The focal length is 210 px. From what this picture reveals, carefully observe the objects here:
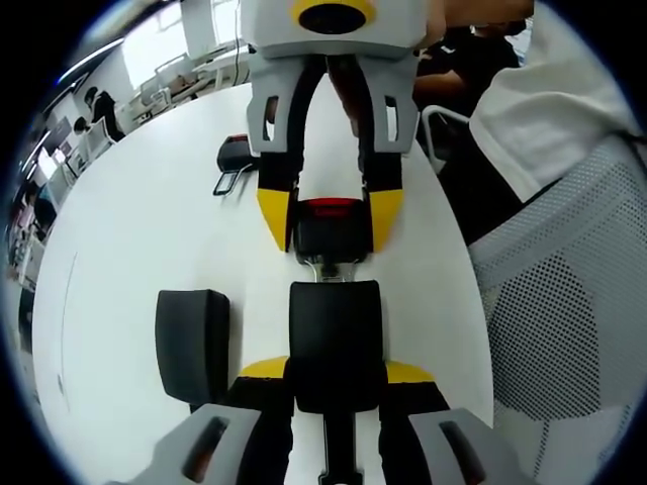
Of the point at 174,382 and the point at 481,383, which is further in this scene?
the point at 481,383

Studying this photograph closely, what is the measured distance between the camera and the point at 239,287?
14.1 centimetres

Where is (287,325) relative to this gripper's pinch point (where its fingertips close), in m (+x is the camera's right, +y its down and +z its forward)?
(-0.032, -0.014, 0.016)

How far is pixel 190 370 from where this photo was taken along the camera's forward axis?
0.093 meters

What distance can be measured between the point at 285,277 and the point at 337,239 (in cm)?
4.4

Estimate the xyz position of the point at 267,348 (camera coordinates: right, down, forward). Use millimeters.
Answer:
(-41, 58, 124)

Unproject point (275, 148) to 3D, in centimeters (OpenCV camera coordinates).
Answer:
(-3.2, -6.2, 10.8)

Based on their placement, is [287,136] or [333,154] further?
[333,154]

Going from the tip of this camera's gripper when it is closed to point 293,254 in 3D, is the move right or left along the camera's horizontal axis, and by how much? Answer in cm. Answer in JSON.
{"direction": "left", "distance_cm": 3.1}

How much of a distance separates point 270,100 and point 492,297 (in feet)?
0.700

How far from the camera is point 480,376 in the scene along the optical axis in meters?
0.113

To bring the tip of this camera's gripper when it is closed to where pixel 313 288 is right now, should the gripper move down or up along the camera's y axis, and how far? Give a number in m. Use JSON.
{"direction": "up", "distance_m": 0.042}

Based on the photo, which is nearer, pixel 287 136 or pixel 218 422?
pixel 218 422

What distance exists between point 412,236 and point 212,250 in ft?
0.531

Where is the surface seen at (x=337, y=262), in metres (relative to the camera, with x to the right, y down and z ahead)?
(0.004, 0.003, 0.140)

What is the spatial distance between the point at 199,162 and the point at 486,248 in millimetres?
321

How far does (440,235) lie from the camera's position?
165 mm

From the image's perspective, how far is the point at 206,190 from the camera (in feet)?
0.607

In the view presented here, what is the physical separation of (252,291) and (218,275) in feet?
0.103

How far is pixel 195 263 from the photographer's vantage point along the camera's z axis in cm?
14.8

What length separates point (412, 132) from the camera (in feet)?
0.334

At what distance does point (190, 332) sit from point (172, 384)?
40 mm

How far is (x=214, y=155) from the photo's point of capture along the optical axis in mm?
216

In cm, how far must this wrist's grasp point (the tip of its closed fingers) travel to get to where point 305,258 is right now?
6.5

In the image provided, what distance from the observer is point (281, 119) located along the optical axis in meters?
0.099

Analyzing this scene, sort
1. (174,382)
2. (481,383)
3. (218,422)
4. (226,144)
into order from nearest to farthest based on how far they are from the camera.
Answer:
(218,422), (174,382), (481,383), (226,144)

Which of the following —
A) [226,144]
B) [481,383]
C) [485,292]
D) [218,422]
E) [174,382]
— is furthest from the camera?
[226,144]
